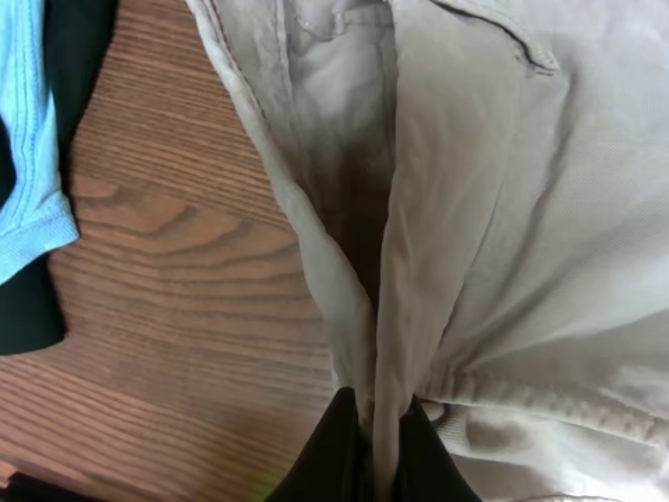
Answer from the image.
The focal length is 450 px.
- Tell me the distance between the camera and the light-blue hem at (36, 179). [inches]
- 9.4 inches
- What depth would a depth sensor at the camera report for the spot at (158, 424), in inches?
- 10.7 inches
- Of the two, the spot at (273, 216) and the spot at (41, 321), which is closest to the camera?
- the spot at (273, 216)
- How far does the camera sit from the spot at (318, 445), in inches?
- 2.7 inches
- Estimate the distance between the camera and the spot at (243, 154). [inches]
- 8.7 inches
